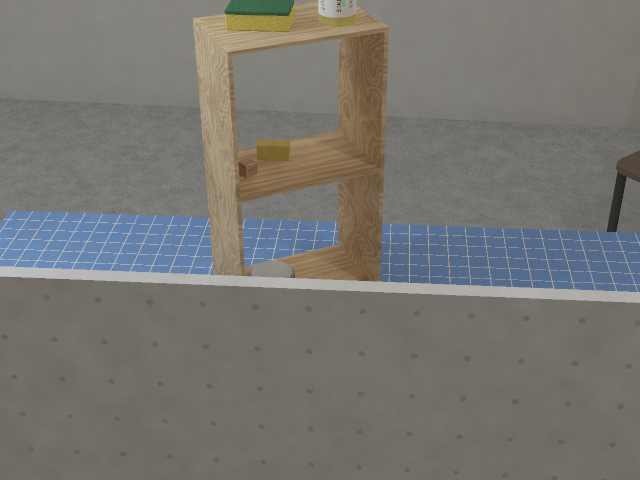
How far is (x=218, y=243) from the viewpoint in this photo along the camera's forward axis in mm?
1696

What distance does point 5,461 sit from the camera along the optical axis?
118.3 centimetres

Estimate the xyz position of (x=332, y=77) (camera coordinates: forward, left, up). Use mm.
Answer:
(4026, -54, 707)

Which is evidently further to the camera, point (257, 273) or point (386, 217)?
point (386, 217)

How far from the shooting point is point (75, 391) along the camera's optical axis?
3.641ft

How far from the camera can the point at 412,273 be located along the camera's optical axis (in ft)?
5.892

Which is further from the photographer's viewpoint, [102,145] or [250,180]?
[102,145]

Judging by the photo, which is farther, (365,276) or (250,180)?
(365,276)

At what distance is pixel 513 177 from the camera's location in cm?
359.0

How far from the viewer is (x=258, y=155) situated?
163.3cm

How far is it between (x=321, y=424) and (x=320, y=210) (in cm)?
230.0

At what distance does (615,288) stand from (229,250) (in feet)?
2.396

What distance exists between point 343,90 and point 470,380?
2.538 feet

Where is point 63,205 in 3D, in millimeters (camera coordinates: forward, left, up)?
(3427, 949, 128)

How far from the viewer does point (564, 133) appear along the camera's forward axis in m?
3.926

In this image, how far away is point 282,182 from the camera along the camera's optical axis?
1.568 meters

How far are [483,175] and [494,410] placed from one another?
102.78 inches
